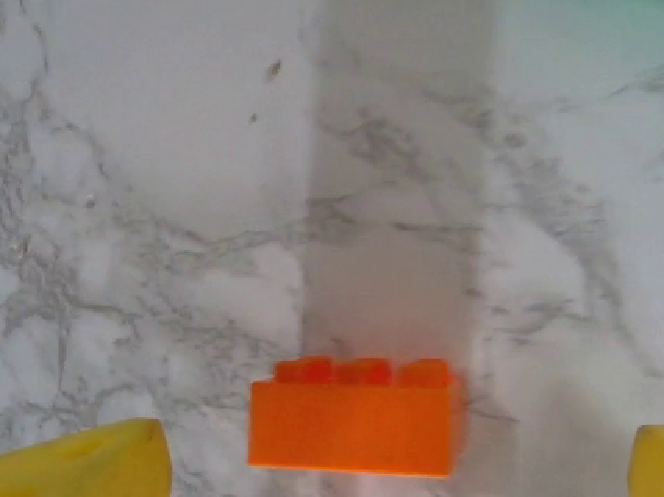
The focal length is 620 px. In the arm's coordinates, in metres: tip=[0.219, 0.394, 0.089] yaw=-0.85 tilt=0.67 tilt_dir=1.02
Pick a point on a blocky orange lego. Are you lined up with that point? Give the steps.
Blocky orange lego: at (350, 425)
Where the gripper would land if lowered straight down: (446, 421)
Offset right in the picture ≈ -0.022 m
Offset up in the picture ≈ -0.002 m
Picture right, in the arm's axes = (cos(yaw), sin(yaw)) = (cos(-0.85), sin(-0.85)) = (0.660, -0.751)
Picture up, in the arm's axes = (-sin(yaw), cos(yaw)) = (0.751, 0.660)
Move = offset right · picture right + offset up · picture up = -0.022 · (0.660, -0.751) + (-0.002) · (0.751, 0.660) = (-0.016, 0.015) m
New position = tip + move = (0.219, 0.394) + (-0.016, 0.015) = (0.203, 0.409) m
Distance to move = √((-0.016)² + 0.015²) = 0.022 m
Lined up (within 0.02 m)? 0.022 ≥ 0.02, so no
